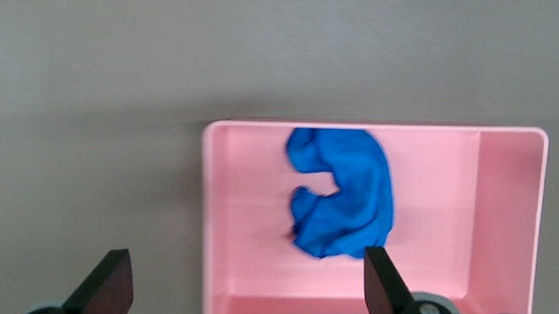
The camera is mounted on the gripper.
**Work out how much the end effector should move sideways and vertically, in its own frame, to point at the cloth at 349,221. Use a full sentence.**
The sideways and vertical offset from the gripper's axis to the cloth at 349,221 is 9.5 centimetres to the right and 9.0 centimetres down.

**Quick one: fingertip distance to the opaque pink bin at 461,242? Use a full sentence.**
The distance from the fingertips to the opaque pink bin at 461,242 is 41.4 centimetres.

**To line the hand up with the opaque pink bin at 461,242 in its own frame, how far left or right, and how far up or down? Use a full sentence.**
To line the gripper up with the opaque pink bin at 461,242 in its own frame, it should move 24.6 centimetres to the right and 13.9 centimetres down.

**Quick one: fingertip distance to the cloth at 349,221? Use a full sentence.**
The distance from the fingertips to the cloth at 349,221 is 28.6 centimetres.

